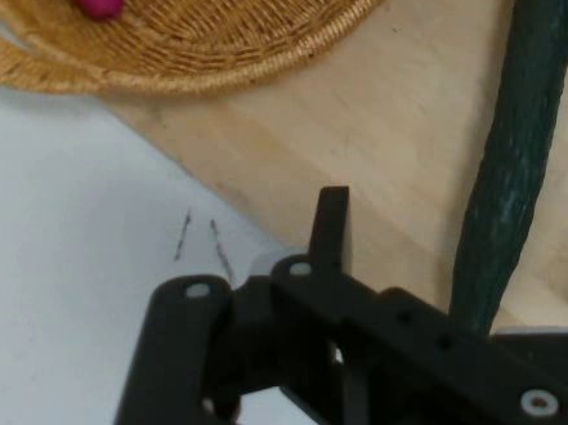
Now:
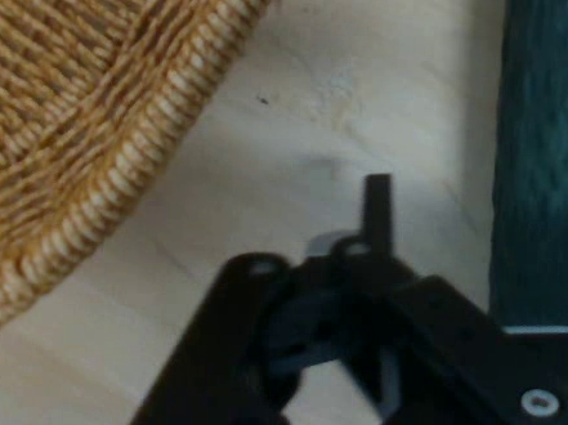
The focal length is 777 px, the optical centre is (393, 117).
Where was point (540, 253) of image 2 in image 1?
[520, 92]
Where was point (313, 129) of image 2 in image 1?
[417, 47]
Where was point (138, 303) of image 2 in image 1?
[320, 118]
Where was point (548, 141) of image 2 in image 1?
[529, 44]
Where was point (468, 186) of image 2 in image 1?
[490, 82]
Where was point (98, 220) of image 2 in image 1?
[345, 24]
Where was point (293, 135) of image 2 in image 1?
[406, 49]
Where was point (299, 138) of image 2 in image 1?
[409, 51]
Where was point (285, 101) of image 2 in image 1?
[405, 33]
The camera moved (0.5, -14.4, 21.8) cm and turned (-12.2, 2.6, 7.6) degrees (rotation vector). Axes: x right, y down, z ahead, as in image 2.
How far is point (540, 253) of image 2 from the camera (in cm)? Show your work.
Match in image 1: (520, 92)
Lens distortion: small
Without the rotation = (520, 92) rotated by (12.2, -2.6, -7.6) degrees = (472, -91)
Shift in y = -91 - 253 = -344 px
Pixels from centre = -91 - 117 = -208 px
Depth = (focal length * move down - pixels from centre * move ahead) / shift = (777 * (-14.4) - (-208) * 21.8) / (-344) = (-11188.8 - (-4534.4)) / (-344) = -6654.4 / (-344) = 19.3 cm
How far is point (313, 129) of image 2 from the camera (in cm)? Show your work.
Match in image 1: (417, 47)
Lens distortion: small
Without the rotation = (417, 47) rotated by (12.2, -2.6, -7.6) degrees = (361, -126)
Shift in y = -126 - 129 = -255 px
Pixels from centre = -126 - 117 = -243 px
Depth = (focal length * move down - pixels from centre * move ahead) / shift = (777 * (-14.4) - (-243) * 21.8) / (-255) = (-11188.8 - (-5297.4)) / (-255) = -5891.4 / (-255) = 23.1 cm
